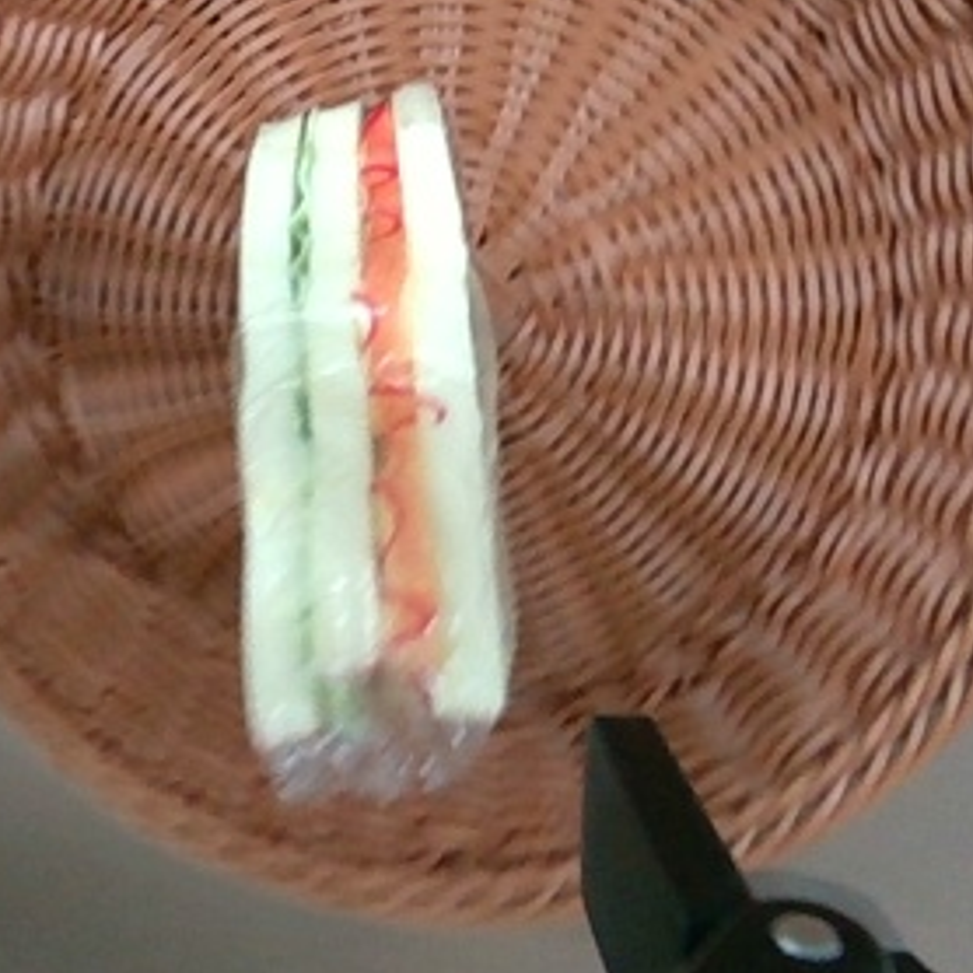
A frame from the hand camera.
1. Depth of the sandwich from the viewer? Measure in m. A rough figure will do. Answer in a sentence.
The camera sees the sandwich at a depth of 0.27 meters.
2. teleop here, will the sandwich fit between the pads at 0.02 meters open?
No.
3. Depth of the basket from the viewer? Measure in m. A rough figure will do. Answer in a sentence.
The estimated depth of the basket from the camera is 0.33 meters.
